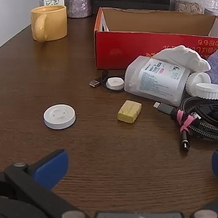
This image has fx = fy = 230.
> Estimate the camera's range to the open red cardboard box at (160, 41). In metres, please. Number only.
0.381
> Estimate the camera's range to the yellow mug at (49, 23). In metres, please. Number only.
0.497
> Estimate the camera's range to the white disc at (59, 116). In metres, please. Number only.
0.266
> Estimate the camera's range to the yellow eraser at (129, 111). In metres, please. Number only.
0.282
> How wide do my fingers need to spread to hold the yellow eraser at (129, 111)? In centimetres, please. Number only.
2.5
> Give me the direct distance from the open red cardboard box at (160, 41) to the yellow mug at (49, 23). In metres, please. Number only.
0.291
